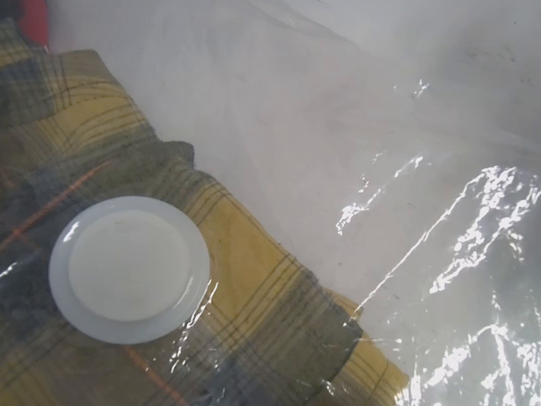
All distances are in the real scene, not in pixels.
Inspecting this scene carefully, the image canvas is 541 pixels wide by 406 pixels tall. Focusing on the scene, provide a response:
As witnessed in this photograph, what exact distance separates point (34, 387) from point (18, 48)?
0.154m

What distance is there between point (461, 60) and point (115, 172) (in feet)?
0.781

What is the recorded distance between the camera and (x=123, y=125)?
187 mm

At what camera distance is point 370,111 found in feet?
0.713

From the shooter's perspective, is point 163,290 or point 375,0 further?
point 375,0

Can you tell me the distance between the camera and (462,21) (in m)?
0.261

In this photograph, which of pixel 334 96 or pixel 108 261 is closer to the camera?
pixel 108 261

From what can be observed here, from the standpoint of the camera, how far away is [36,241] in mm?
158

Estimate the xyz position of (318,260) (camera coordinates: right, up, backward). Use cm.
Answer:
(2.6, -2.8, -16.9)

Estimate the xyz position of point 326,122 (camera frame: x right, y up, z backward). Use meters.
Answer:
(0.037, 0.046, -0.214)

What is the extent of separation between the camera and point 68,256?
14.5 cm

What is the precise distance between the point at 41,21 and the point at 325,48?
0.590 feet

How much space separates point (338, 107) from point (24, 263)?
18.2 centimetres

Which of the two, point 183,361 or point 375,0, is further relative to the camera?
point 375,0

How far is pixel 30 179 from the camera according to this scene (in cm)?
17.2

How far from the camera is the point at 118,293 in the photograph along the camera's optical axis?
141mm

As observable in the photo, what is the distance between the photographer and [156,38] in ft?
0.813

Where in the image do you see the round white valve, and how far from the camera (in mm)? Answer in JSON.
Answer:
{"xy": [129, 269], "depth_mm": 146}
